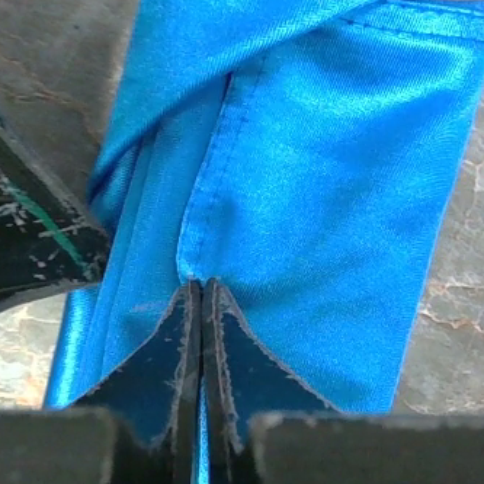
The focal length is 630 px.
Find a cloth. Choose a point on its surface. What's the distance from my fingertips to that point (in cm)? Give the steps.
Where the fingertips would meet: pixel (203, 298), depth ≈ 15.0 cm
Cloth: pixel (305, 71), depth ≈ 15.2 cm
Forward = object depth − fingertip depth = 15.2 − 15.0 = 0.2 cm
Right of the fingertips ≈ 2.5 cm
Down from the fingertips ≈ -5.4 cm
Distance = √(forward² + right² + down²) = √(0.2² + 2.5² + (-5.4)²) = 6.0 cm
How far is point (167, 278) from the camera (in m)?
0.156
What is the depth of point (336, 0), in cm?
14.3
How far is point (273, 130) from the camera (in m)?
0.154
